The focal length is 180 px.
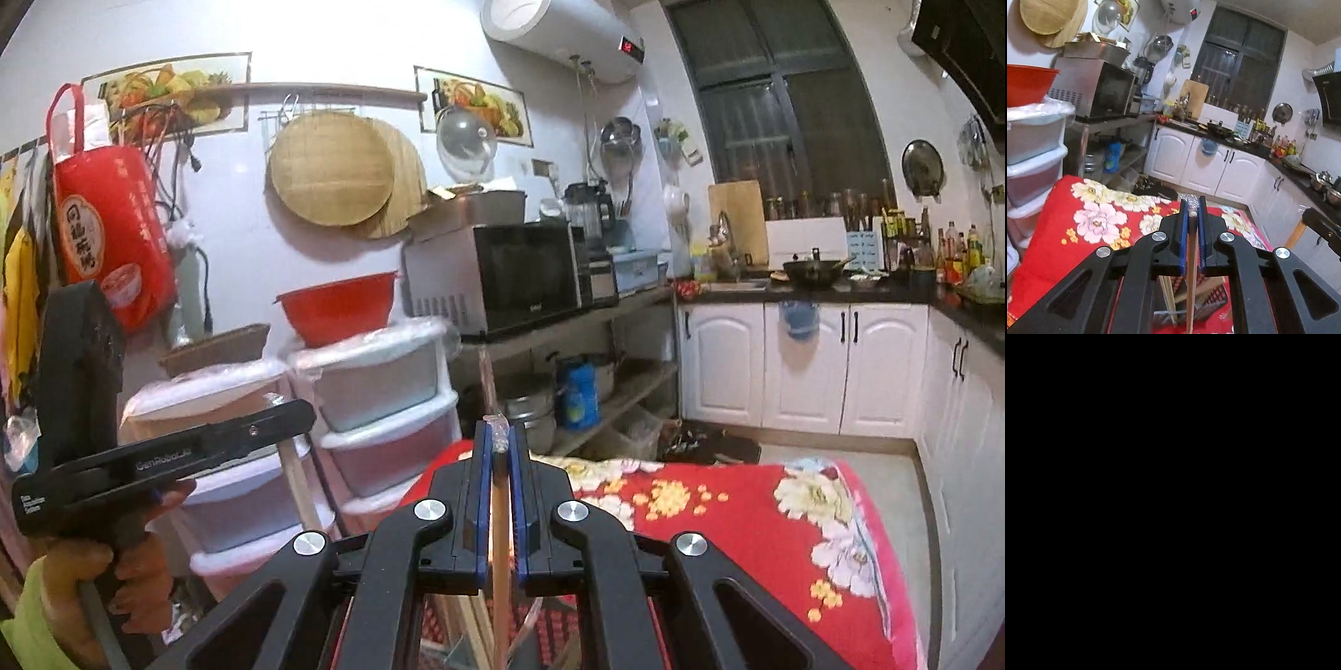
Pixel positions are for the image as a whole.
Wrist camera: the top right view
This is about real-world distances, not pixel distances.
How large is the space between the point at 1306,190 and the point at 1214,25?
2.428 metres

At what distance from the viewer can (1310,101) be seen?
172.4 cm

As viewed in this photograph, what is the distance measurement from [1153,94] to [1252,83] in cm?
133.5

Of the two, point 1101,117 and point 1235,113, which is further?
point 1235,113

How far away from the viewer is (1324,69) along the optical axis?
121.7 cm

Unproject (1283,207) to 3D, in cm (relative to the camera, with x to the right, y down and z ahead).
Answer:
(84.5, 32.5, 117.9)

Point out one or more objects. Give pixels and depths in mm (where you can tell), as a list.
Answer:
- wooden chopstick (1192, 288)
- red floral cloth (1056, 235): 376 mm
- black mesh utensil basket (1210, 302)

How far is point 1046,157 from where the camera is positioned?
512 millimetres

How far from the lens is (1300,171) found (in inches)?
47.81

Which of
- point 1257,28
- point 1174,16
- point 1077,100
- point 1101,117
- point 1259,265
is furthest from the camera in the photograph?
point 1257,28

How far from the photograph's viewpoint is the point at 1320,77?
112.2 cm

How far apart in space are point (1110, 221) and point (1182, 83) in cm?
202.8

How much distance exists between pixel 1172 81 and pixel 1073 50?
4.819 ft

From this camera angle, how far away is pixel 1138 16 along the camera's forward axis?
1.133 metres

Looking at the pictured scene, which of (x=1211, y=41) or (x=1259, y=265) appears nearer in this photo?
(x=1259, y=265)

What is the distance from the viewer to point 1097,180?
889 mm

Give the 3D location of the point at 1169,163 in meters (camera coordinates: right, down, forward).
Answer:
(-0.052, -0.040, 1.896)

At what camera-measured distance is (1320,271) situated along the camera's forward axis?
56.1 centimetres
